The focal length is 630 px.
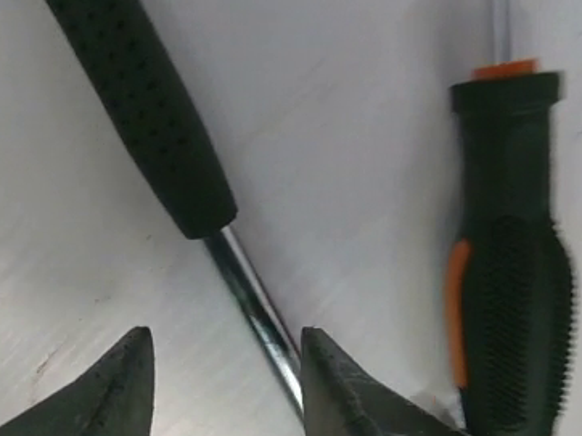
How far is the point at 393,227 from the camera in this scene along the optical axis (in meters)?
0.167

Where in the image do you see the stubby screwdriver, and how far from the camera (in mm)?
(512, 316), 150 mm

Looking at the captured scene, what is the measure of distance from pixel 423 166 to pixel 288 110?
38 mm

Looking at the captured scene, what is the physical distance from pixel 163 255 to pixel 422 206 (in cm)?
6.8

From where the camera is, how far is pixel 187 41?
0.480 ft

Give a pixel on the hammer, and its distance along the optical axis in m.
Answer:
[118,58], 0.134 m

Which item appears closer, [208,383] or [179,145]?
[179,145]

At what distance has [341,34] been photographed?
154 mm

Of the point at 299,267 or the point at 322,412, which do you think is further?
the point at 299,267

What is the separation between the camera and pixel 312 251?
0.536 feet

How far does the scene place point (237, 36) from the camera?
14.9 centimetres

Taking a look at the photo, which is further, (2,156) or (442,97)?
(442,97)

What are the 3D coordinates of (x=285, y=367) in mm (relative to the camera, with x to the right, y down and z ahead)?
(-2, 40, 165)

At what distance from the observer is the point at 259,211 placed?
0.158 m

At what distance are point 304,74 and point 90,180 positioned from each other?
2.25 inches

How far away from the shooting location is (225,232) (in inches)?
6.11

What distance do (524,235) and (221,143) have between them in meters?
0.074

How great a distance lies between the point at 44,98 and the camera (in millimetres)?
142

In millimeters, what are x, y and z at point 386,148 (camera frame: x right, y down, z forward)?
(24, -17, 162)
